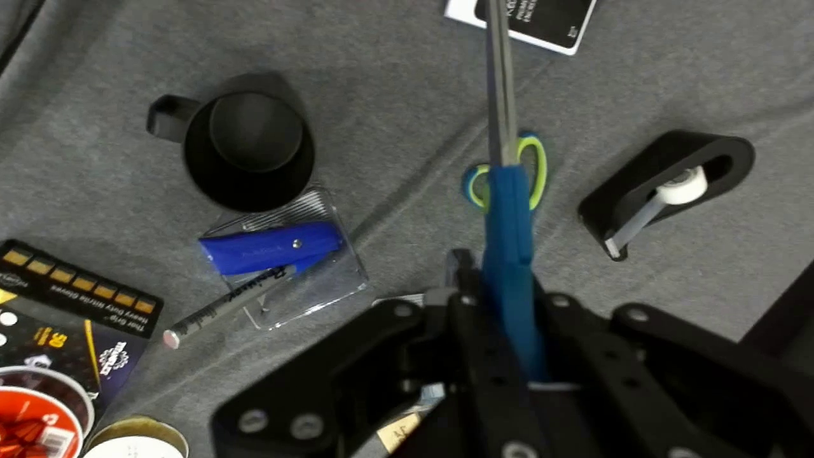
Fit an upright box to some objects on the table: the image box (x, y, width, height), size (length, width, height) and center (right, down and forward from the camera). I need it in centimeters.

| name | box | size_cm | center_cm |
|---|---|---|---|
| black mug | [147, 73, 168, 139] | [9.4, 8.0, 9.6] | [-12.1, -6.6, 34.7] |
| black tape dispenser | [579, 130, 176, 131] | [17.1, 6.4, 6.6] | [25.1, -4.6, 46.9] |

